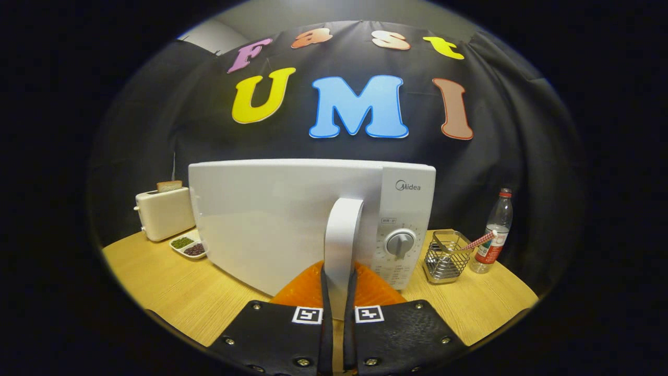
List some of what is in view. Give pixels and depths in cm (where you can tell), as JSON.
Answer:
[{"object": "round dial", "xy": [400, 243], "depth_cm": 20.9}, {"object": "handle", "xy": [343, 245]}, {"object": "two-part dish", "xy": [189, 246]}, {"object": "cream toaster", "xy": [164, 213]}, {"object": "wood table", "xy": [167, 292]}, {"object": "red-checked stick", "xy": [477, 242], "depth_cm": 21.5}]

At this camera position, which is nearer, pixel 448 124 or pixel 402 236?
pixel 402 236

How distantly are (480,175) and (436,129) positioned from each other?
26.2cm

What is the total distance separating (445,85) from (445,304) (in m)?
0.784

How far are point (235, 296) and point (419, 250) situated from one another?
1.035ft

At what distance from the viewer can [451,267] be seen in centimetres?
26.9

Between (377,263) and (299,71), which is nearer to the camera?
(377,263)

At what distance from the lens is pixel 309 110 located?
0.548m

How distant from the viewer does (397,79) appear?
1.529ft

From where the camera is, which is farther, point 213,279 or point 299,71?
point 299,71

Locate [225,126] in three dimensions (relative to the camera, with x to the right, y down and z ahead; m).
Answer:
(-0.513, -0.355, 0.589)

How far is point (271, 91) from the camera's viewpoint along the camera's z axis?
1.802ft

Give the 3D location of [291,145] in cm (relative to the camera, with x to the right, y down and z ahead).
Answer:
(-16.8, -20.3, 57.8)

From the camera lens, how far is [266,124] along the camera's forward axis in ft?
1.888

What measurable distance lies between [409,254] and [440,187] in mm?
412

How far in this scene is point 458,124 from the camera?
17.92 inches

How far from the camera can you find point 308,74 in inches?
20.50

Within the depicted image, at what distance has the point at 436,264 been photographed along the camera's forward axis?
277 millimetres
